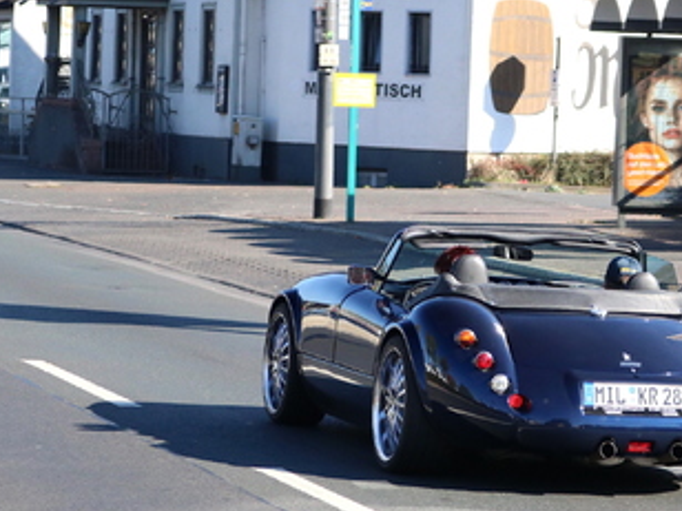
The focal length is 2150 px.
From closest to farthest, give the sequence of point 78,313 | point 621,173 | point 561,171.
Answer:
point 78,313, point 621,173, point 561,171

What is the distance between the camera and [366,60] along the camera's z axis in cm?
3950

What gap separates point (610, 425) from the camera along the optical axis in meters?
9.14

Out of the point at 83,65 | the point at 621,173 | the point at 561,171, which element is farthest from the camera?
the point at 83,65

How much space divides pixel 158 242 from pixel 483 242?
14525 mm

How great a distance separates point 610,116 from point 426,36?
370 centimetres

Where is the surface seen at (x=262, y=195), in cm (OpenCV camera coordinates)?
(-122, -93, 3370)

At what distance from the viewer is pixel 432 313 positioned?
9.65m

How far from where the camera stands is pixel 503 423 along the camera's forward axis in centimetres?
918

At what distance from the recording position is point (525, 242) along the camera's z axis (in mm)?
10493

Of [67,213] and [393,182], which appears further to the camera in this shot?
[393,182]

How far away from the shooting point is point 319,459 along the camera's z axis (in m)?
10.3

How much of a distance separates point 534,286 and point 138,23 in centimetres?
3880

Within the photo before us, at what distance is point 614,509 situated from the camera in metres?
9.17

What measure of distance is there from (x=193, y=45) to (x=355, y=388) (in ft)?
114

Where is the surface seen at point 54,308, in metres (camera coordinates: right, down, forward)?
(-2.29, 0.43, 17.39)

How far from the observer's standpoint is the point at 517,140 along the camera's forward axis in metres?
38.1

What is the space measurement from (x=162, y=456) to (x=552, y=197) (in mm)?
23417

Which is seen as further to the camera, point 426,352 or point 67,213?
point 67,213

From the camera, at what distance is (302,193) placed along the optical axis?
34.6m

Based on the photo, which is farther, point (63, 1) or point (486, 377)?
point (63, 1)

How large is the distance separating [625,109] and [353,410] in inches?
621

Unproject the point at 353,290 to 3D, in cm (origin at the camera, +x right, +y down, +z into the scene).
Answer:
(6, 18, 1080)
